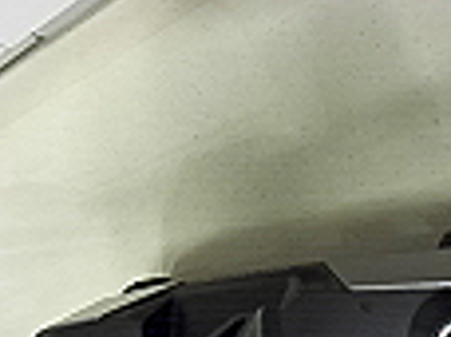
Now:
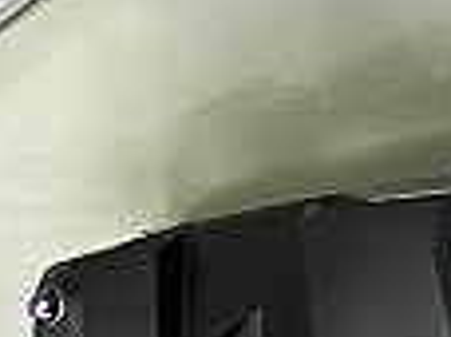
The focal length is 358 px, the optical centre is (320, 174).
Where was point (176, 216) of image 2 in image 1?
[169, 263]
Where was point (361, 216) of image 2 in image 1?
[339, 306]
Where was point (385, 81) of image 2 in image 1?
[373, 136]
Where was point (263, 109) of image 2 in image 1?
[254, 159]
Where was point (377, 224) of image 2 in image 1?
[354, 315]
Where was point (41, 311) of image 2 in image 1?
out of view
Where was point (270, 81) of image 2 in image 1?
[262, 132]
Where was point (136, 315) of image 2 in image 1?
out of view
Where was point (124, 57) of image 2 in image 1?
[121, 103]
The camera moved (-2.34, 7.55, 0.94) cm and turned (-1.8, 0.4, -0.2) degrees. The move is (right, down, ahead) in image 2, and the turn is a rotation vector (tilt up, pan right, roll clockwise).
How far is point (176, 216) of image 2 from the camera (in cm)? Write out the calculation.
In image 1: (169, 263)
Lens distortion: small
Without the rotation = (169, 263) rotated by (1.8, -0.4, 0.2) degrees = (167, 251)
Parallax in y = 251 - 216 = 35 px
Pixels from centre = 251 - 174 = 77 px
Depth = (focal length * move down - pixels from centre * move ahead) / parallax = (358 * 7.55 - 77 * 0.94) / 35 = (2702.9 - 72.38) / 35 = 2630.52 / 35 = 75.2 cm
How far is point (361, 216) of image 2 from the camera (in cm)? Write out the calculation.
In image 1: (339, 306)
Lens distortion: small
Without the rotation = (339, 306) rotated by (1.8, -0.4, 0.2) degrees = (336, 293)
Parallax in y = 293 - 216 = 77 px
Pixels from centre = 293 - 174 = 119 px
Depth = (focal length * move down - pixels from centre * move ahead) / parallax = (358 * 7.55 - 119 * 0.94) / 77 = (2702.9 - 111.86) / 77 = 2591.04 / 77 = 33.6 cm
